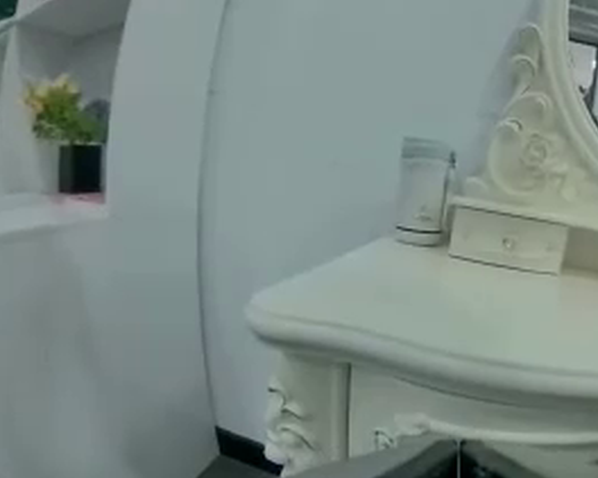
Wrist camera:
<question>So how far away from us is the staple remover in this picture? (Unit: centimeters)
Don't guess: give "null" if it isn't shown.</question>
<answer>null</answer>
<question>Camera distance of the small jar? (Unit: centimeters)
Don't guess: give "null" if it isn't shown.</question>
<answer>Approximately 53.0 cm.</answer>
